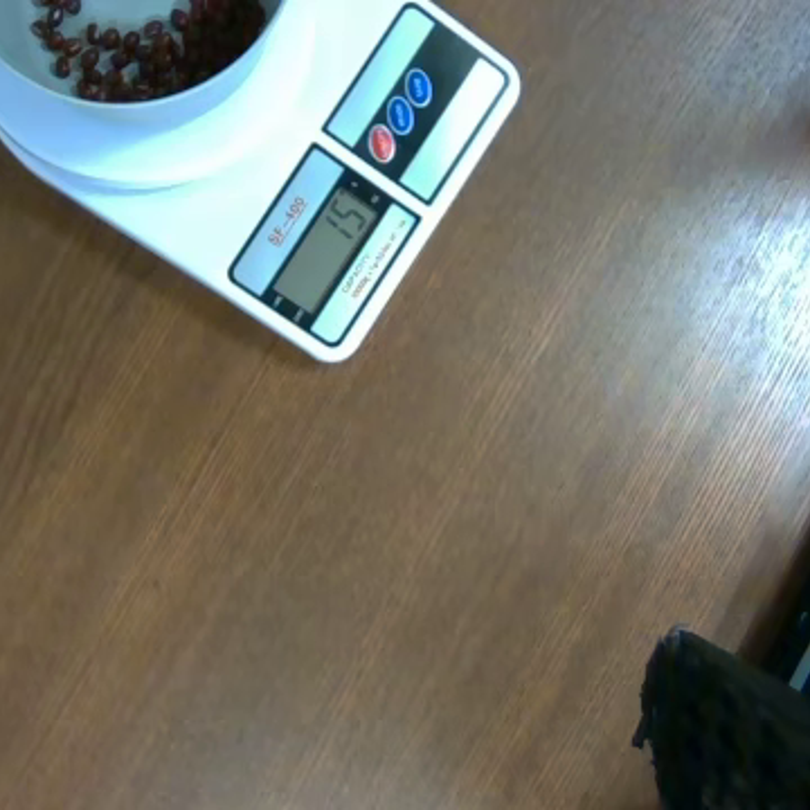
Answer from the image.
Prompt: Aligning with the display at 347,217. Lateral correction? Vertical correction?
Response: right: 13mm and up: 8mm

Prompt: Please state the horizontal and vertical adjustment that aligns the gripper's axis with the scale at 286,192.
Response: left: 12mm and up: 18mm

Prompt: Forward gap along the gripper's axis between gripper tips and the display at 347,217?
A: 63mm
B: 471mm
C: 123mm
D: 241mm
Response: D: 241mm

